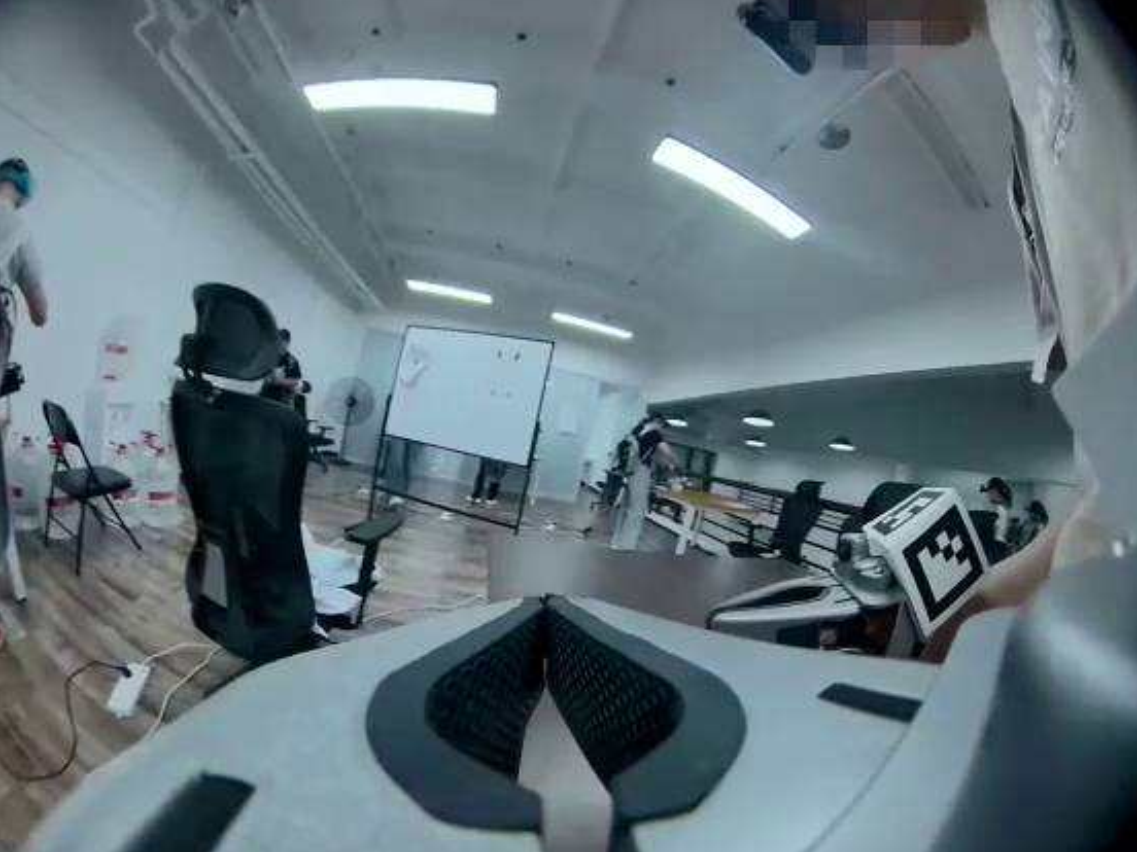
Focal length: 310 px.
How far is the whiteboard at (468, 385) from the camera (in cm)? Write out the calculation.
Physical size ≈ 85.4 cm
Endpoints: (455, 448), (480, 334)
Size in pixels = √((480 − 455)² + (448 − 334)²) = 117 px
Depth = focal length × physical size / size in pixels = 310 × 85.4 / 117 = 226.3 cm
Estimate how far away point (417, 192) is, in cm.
303.8
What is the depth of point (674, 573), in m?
0.781
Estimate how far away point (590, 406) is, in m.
5.423
